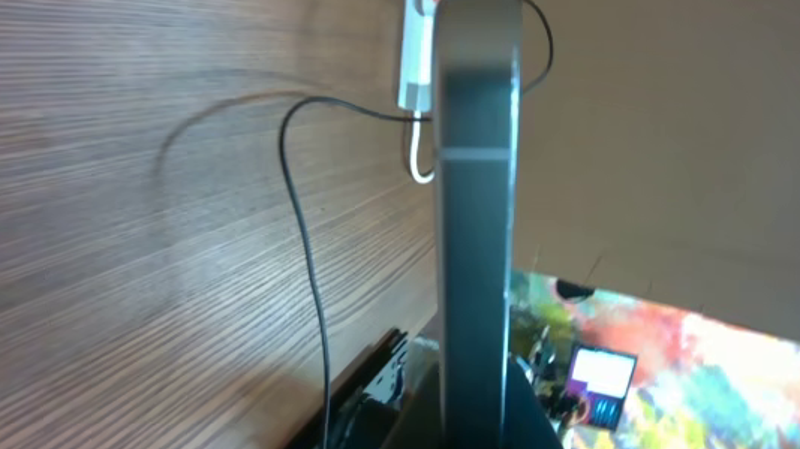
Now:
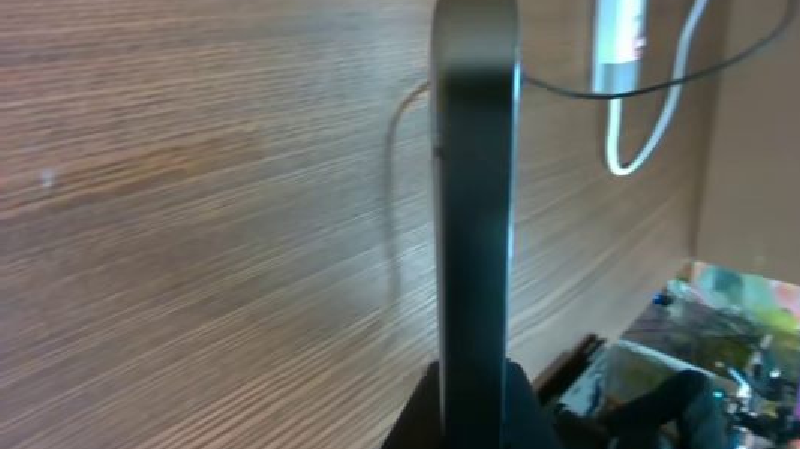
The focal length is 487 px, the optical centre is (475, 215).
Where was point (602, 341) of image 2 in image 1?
[405, 335]
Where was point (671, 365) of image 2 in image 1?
hidden
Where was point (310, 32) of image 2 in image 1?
[114, 22]
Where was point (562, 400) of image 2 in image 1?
[367, 390]
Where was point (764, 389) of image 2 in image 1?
[543, 373]
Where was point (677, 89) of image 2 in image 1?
hidden
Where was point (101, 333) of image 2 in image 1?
out of view
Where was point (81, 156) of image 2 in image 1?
out of view
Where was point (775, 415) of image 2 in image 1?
[550, 393]
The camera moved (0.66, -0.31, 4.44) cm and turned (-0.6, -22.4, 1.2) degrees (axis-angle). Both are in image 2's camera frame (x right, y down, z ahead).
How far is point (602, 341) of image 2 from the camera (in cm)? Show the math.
In image 1: (405, 335)
Lens distortion: small
Without the rotation = (405, 335) rotated by (0.6, 22.4, -1.2) degrees = (601, 332)
Shift in y = 332 - 341 = -9 px, too small to triangulate
Depth ~ 63.2 cm
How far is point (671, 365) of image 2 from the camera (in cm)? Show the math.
In image 1: hidden, so can't triangulate
Depth ~ 215.2 cm
